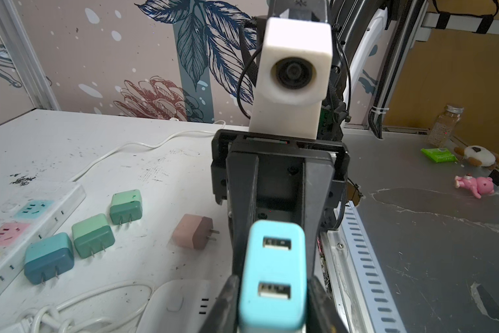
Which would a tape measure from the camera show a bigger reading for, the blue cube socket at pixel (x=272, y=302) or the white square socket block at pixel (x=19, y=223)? the white square socket block
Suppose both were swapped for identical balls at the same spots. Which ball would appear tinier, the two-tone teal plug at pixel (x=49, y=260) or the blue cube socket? the two-tone teal plug
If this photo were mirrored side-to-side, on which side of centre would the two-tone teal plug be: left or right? right
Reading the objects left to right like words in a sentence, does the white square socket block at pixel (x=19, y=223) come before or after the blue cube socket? before
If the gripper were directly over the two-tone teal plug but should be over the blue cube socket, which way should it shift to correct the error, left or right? right
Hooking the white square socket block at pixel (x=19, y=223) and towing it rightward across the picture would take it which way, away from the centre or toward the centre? toward the centre
